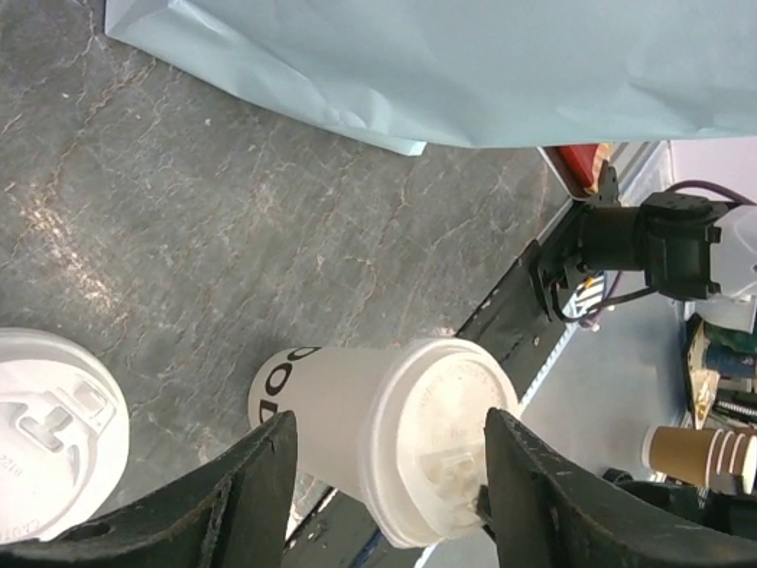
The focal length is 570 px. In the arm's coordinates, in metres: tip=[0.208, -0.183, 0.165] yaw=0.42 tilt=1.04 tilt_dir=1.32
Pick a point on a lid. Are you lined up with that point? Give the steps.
Lid: pixel (26, 414)
Where the gripper would land if it went straight down: (136, 356)
Gap right in the picture ≈ -0.051 m
Gap up in the picture ≈ -0.013 m
Picture right, in the arm's axes = (cos(yaw), sin(yaw)) = (cos(0.42), sin(0.42)) = (0.913, 0.408)
Picture up, in the arm's axes = (-sin(yaw), cos(yaw)) = (-0.408, 0.913)
Move = gap right × picture right + gap up × picture up = -0.051 × (0.913, 0.408) + (-0.013) × (-0.408, 0.913) = (-0.041, -0.033) m
Goal = tip + move = (0.208, -0.183) + (-0.041, -0.033) = (0.167, -0.216) m
Distance to move = √((-0.041)² + (-0.033)²) = 0.053 m
Lined up (within 0.02 m)? 0.053 ≥ 0.02, so no
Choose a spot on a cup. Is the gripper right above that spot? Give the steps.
Cup: pixel (389, 418)
Where the gripper would land if it went straight down: (136, 356)
Gap right in the picture ≈ 0.050 m
Gap up in the picture ≈ -0.019 m
Picture right, in the arm's axes = (cos(yaw), sin(yaw)) = (cos(0.42), sin(0.42)) = (0.913, 0.408)
Picture up, in the arm's axes = (-sin(yaw), cos(yaw)) = (-0.408, 0.913)
Move = gap right × picture right + gap up × picture up = 0.050 × (0.913, 0.408) + (-0.019) × (-0.408, 0.913) = (0.053, 0.003) m
Goal = tip + move = (0.208, -0.183) + (0.053, 0.003) = (0.261, -0.180) m
Distance to move = √(0.053² + 0.003²) = 0.053 m
Lined up (within 0.02 m)? 0.053 ≥ 0.02, so no
